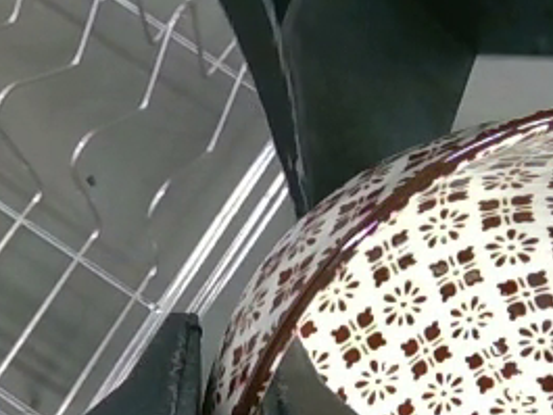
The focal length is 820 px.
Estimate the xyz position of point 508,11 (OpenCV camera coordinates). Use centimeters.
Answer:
(4.8, -4.1, 17.5)

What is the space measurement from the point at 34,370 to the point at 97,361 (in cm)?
2.7

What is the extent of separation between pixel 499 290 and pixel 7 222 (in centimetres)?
26.5

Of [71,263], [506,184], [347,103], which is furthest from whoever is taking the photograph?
[71,263]

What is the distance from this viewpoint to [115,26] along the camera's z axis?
0.395 meters

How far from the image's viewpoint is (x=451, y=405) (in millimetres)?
155

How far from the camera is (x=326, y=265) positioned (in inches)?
4.17

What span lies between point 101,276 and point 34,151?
0.067m

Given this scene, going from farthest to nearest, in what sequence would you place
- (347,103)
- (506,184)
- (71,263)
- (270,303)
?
(71,263)
(347,103)
(506,184)
(270,303)

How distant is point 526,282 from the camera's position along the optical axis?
151mm

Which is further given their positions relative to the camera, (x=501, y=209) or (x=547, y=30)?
(x=547, y=30)

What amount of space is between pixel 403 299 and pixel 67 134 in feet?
0.866

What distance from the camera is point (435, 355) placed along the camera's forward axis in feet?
0.500

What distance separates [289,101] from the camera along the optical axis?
166 mm

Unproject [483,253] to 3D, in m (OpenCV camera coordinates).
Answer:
(0.036, 0.008, 0.147)

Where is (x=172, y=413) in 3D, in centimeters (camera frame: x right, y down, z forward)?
(-1.2, 2.5, 9.6)

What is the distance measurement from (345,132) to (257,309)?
0.068m

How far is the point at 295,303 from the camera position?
0.340 ft

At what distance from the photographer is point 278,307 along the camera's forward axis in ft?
0.351

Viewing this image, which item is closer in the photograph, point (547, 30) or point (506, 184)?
point (506, 184)

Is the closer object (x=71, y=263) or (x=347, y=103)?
(x=347, y=103)

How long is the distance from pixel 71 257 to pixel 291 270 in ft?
0.866

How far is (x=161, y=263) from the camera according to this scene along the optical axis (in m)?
0.370
